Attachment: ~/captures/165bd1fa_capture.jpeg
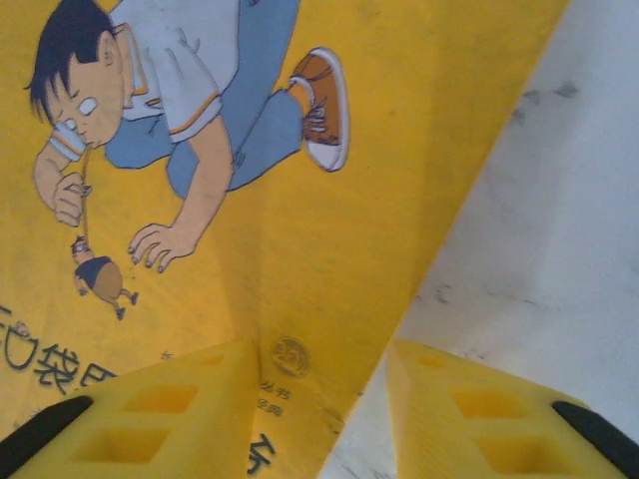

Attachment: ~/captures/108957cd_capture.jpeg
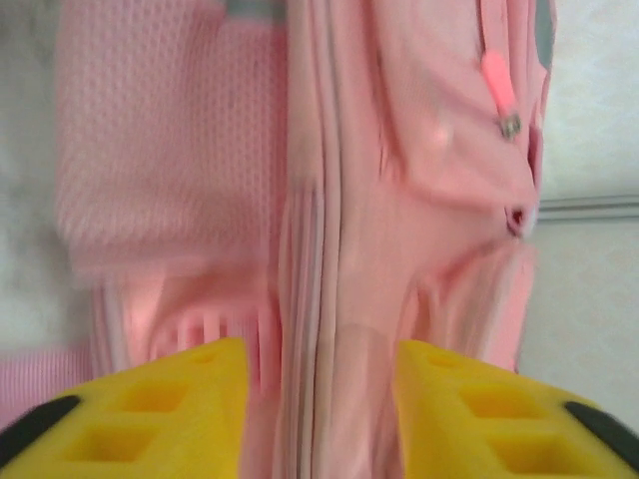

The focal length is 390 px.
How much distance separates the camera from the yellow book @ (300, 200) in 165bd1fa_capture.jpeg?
Around 0.085 meters
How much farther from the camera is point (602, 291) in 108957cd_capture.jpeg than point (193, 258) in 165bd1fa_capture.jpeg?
0.518 meters
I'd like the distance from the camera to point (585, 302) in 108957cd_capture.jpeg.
Around 0.621 meters
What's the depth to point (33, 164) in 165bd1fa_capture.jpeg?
Around 0.108 meters
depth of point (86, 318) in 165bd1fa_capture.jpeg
Around 0.108 meters
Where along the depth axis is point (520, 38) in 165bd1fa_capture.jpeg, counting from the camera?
Around 0.070 meters
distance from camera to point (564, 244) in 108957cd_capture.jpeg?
Around 0.666 meters
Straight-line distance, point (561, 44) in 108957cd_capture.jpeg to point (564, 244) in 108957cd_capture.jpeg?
Around 0.415 meters
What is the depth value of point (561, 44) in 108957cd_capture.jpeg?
Around 0.354 meters
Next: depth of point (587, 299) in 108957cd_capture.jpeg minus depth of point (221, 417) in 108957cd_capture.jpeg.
Around 0.549 meters
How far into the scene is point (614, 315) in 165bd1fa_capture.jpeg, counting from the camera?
Around 0.074 meters
